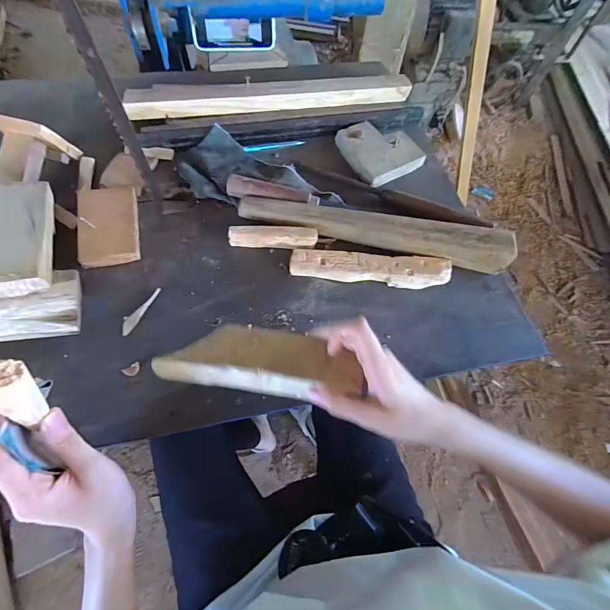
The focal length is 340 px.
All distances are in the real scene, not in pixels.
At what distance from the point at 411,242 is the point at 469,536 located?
3.149 feet

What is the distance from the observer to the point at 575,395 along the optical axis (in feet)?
4.120

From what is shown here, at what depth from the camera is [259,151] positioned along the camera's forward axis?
545 mm

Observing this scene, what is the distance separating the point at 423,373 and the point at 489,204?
1481 mm

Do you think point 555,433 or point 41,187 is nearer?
point 41,187

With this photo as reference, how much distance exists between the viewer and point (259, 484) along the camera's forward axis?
3.333 ft

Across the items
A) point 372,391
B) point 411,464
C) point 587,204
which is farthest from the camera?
point 587,204

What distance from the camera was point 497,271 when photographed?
471 millimetres

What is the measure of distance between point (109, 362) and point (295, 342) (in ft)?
0.682

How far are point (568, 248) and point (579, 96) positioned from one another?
0.843 metres

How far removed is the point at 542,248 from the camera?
59.00 inches

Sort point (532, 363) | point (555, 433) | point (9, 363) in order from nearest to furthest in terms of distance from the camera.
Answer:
point (9, 363)
point (555, 433)
point (532, 363)

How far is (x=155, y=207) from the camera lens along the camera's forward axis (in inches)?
19.04

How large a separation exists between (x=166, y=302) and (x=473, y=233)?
15.75 inches

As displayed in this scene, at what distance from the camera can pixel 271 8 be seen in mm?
316

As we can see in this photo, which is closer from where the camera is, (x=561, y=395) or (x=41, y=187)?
(x=41, y=187)

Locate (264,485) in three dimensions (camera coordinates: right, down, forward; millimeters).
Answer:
(-117, 520, 1015)

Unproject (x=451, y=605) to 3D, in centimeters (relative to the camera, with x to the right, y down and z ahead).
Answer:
(9.6, 19.7, 23.5)

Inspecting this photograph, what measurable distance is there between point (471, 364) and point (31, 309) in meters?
0.494

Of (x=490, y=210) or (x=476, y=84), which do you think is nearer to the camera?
(x=476, y=84)

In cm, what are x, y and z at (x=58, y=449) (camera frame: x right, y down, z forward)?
(-19.0, 11.1, 26.6)

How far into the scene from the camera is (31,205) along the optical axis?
1.309 ft

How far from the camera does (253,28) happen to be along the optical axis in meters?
0.638
